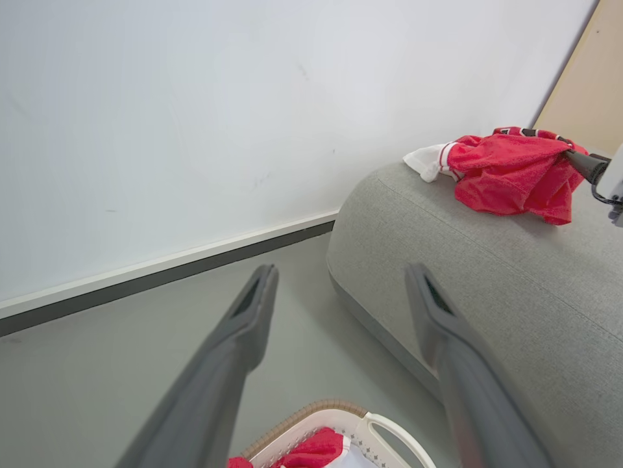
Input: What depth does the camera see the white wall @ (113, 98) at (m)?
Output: 0.471
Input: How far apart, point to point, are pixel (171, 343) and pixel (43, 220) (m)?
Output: 0.285
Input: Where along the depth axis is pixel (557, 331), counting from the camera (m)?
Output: 0.349
